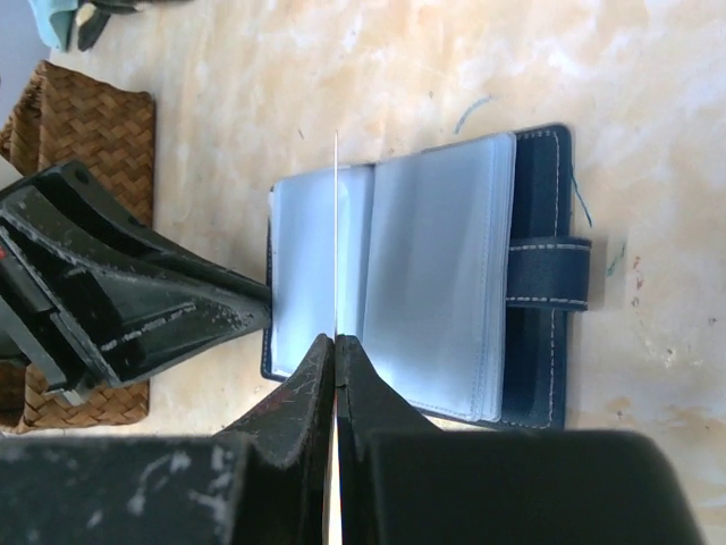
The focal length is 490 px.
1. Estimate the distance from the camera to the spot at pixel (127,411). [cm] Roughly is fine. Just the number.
34
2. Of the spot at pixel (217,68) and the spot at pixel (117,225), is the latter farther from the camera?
no
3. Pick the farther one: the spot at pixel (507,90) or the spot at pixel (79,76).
spot at pixel (79,76)
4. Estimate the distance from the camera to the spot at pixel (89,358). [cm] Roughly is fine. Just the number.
23
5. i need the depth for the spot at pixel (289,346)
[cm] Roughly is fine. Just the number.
23
